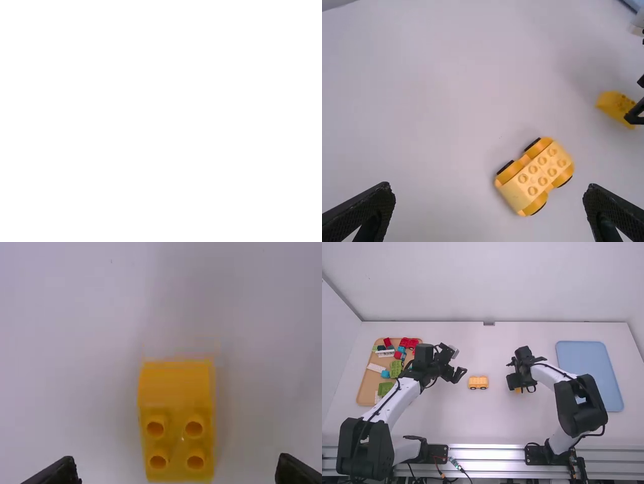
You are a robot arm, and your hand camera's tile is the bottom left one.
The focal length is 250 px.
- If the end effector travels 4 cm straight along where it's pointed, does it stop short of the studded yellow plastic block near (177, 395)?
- no
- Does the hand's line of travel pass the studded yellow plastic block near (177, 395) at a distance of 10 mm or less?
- no
